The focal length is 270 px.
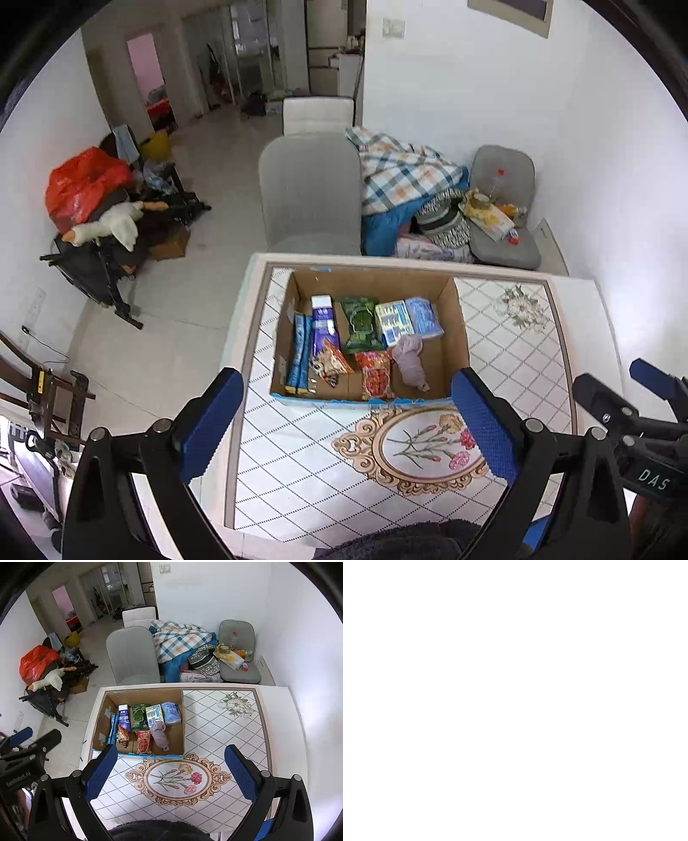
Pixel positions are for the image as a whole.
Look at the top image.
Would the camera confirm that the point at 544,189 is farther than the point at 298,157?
Yes

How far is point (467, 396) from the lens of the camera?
94 mm

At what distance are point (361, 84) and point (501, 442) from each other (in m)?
1.319

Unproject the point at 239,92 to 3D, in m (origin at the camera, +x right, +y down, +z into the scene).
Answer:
(-1.744, -3.282, 3.148)

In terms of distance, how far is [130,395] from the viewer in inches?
43.16

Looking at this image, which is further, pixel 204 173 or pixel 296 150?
pixel 204 173

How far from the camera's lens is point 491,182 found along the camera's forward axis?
110.3 centimetres

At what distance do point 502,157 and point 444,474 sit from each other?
1334 mm

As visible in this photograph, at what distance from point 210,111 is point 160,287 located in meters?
3.840

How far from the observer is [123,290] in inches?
57.93

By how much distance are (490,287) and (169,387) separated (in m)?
1.548

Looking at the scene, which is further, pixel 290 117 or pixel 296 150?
pixel 290 117

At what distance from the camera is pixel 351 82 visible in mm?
1800

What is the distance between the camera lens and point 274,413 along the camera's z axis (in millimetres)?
476

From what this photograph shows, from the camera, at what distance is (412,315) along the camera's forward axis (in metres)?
0.536

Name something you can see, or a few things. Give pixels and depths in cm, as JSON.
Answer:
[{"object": "table", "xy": [300, 466], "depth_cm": 42.2}, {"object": "orange snack bag", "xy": [331, 364], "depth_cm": 46.0}, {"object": "blue tube-like pack", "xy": [299, 354], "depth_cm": 50.8}]

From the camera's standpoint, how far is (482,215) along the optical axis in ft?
3.610

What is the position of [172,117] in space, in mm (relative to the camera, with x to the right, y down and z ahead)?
(-3069, -3083, 3128)
